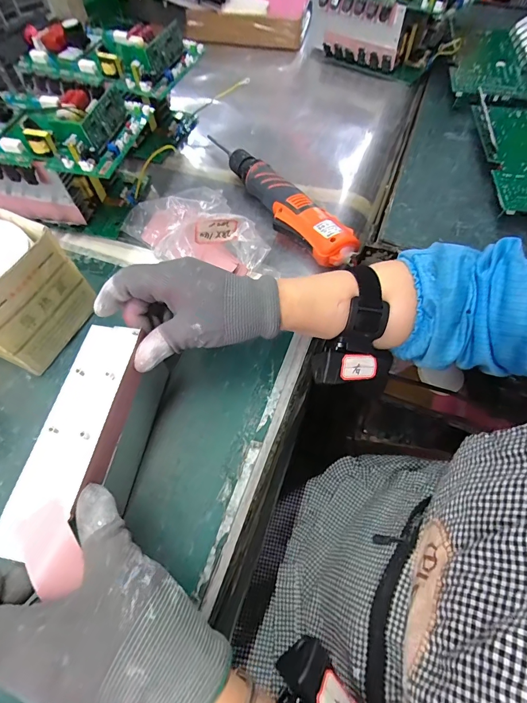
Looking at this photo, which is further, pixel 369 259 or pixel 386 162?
pixel 386 162

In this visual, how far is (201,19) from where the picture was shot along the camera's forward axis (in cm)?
63.8

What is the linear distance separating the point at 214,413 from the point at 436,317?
0.219m

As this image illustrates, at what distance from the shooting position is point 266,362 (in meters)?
0.360

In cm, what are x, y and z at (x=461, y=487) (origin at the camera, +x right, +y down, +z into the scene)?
(13.7, 9.4, 24.7)

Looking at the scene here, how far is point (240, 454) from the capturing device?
0.318 m

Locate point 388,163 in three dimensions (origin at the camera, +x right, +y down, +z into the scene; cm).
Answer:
(18.0, -26.9, 51.1)

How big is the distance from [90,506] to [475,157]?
662 millimetres

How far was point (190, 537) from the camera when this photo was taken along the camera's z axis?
0.957ft

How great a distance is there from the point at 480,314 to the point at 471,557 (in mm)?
189

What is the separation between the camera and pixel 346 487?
457mm

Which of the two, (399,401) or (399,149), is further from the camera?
(399,401)

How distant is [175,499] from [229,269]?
0.242 metres

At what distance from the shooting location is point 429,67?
61.3cm

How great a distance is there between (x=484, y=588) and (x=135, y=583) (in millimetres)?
191

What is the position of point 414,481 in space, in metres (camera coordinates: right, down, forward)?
(0.169, 0.145, 0.399)

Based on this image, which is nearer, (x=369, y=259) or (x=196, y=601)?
(x=196, y=601)

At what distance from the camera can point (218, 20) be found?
63.6 cm

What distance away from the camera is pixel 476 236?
0.449m

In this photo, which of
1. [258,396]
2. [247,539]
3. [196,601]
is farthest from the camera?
[258,396]

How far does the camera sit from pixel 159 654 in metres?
0.192

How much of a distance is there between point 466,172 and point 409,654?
579 millimetres

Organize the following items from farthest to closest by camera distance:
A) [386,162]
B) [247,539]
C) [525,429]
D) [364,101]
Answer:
[364,101]
[386,162]
[247,539]
[525,429]
